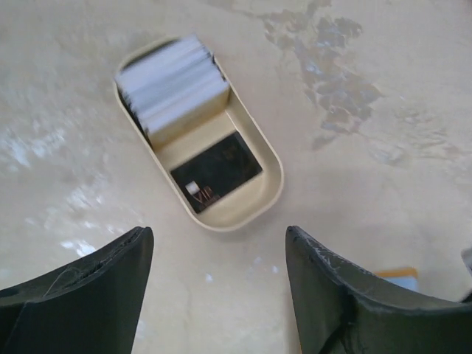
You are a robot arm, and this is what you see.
which way to nudge the arm for the cream oval tray at (252, 198), left or right
a: right
b: left
-> a
Which way must you shift to be aligned with the black VIP card at (213, 173): left or right?
a: right
b: left
-> b
depth from camera for the cream oval tray at (252, 198)
a: 34 centimetres
b: 68 centimetres
c: 9 centimetres
d: 17 centimetres
-> a
